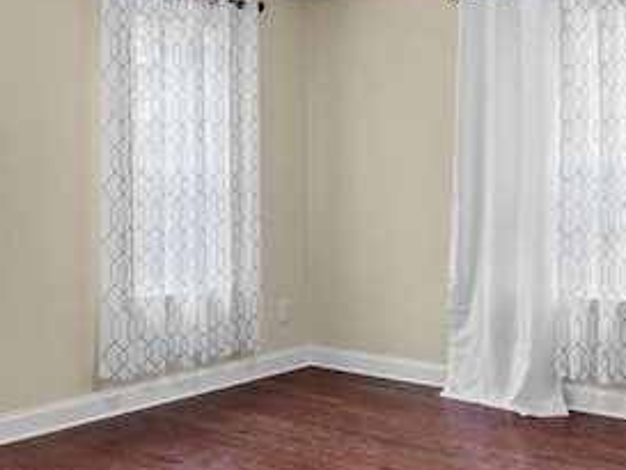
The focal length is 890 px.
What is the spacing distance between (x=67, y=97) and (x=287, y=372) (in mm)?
2291

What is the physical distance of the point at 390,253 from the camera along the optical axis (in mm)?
5705

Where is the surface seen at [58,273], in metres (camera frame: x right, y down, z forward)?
(-1.31, 0.20, 4.80)

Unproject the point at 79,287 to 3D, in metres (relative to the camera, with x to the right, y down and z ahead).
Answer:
(-1.22, 0.27, 4.89)

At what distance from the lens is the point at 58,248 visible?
480 centimetres

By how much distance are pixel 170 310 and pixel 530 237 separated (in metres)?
2.07

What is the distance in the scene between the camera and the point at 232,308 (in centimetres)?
554

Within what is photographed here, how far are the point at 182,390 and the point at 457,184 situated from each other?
2.02 meters

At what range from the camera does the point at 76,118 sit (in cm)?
484

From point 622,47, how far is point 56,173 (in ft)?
9.87

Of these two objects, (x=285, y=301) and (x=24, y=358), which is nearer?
(x=24, y=358)

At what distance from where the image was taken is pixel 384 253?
5.74 m

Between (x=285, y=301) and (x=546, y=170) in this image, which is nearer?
(x=546, y=170)

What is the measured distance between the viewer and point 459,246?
516cm

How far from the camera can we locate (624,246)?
4499 millimetres

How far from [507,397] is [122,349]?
2125mm

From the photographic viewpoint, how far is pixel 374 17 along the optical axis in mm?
5697

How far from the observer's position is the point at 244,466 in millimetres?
4110

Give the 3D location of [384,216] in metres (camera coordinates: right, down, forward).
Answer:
(0.46, -0.12, 5.73)

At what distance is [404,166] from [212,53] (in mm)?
1363

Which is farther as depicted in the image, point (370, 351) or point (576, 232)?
point (370, 351)
